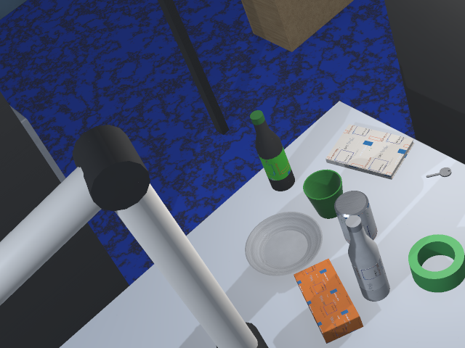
Prompt: Compare the depth of the can at (355, 207) and the spot at (27, 231). Which is farther?
A. the can at (355, 207)
B. the spot at (27, 231)
Response: A

Prompt: depth of the box at (328, 301)
A. 182 cm
B. 326 cm
Response: A

Prompt: the plate at (283, 243) further than 120 cm from cam
A. Yes
B. No
Response: A

Prompt: Is the spot at (316, 209) less than 400 cm away from where the picture was taken?
A. No
B. Yes
Response: B

